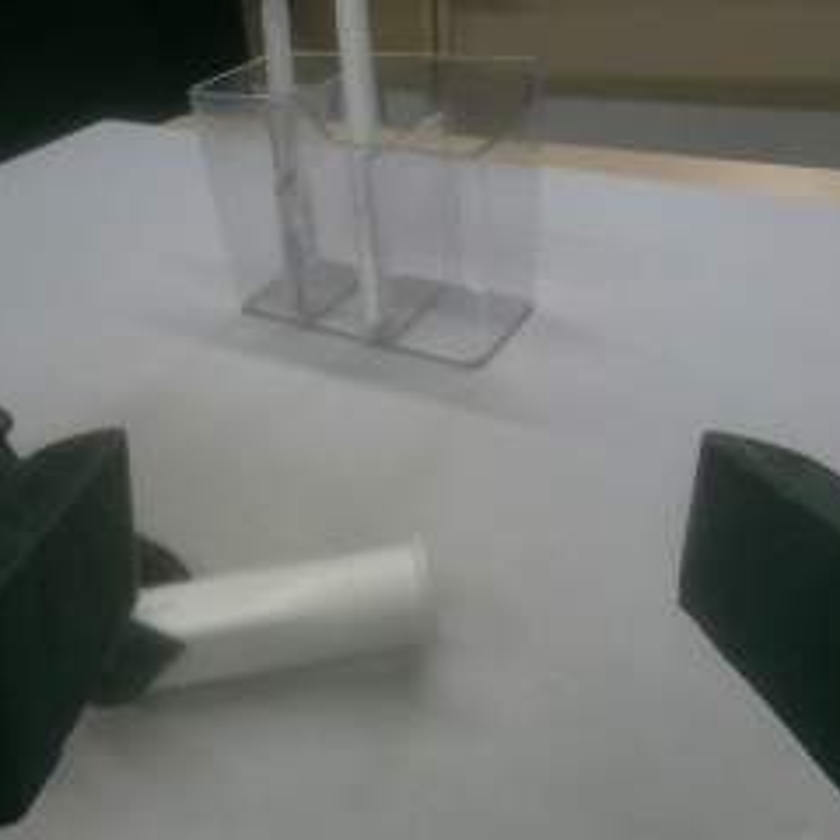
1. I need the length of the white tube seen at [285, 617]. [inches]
2.5 inches
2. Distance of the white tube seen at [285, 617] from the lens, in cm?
18.4 centimeters
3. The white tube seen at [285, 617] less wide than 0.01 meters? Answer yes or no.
no
